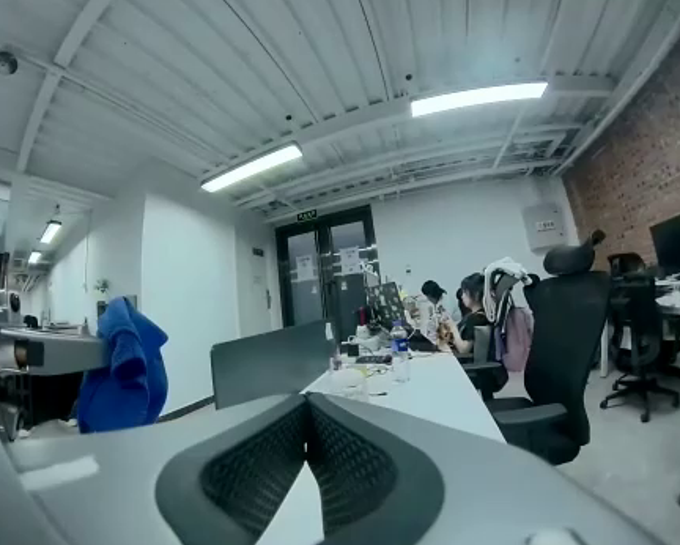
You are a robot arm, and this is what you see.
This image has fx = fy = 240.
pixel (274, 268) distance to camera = 4335mm
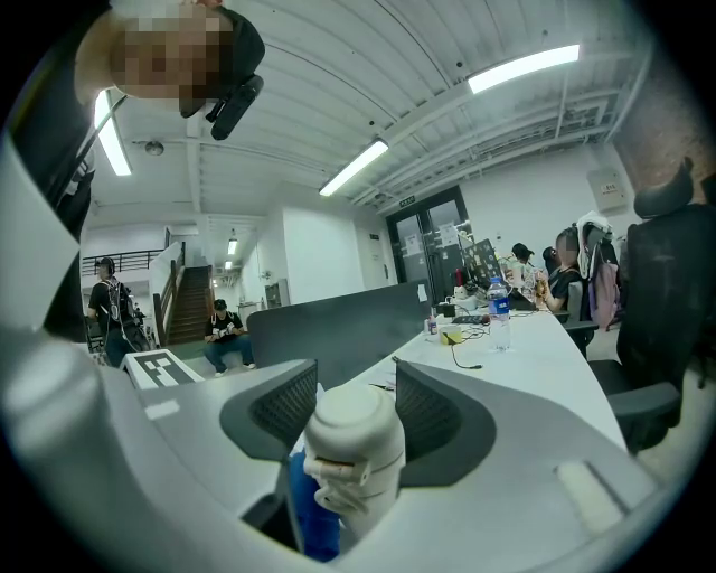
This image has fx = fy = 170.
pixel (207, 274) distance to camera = 4394mm
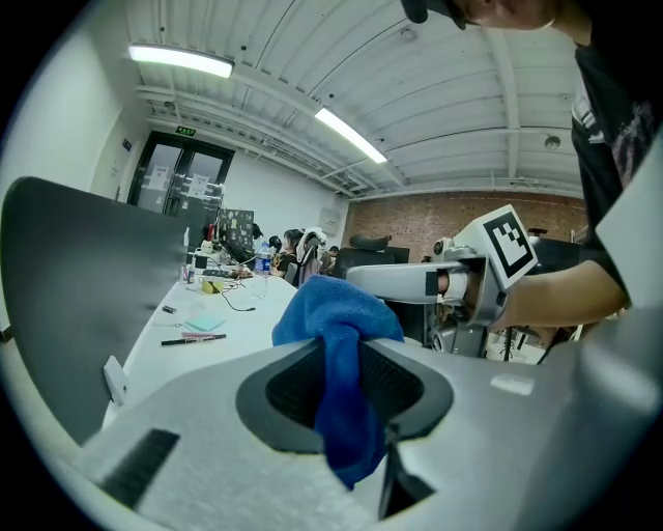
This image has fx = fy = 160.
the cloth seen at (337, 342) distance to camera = 90mm
